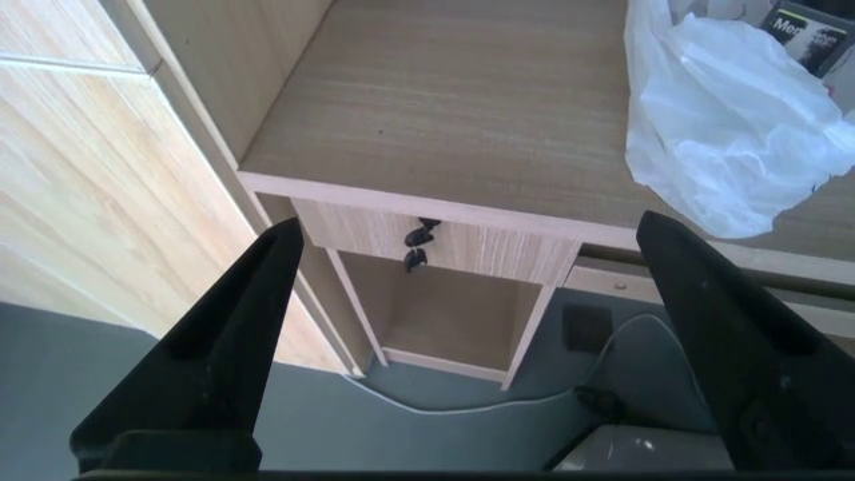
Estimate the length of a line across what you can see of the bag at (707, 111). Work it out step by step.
Real span ≈ 17.3 cm
Edges: (626, 54), (817, 189)
Span in the image = sqrt((817 - 626)^2 + (189 - 54)^2) = 234 px
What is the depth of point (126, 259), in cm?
56.6
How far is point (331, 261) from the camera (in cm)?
60.4
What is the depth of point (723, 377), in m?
0.09
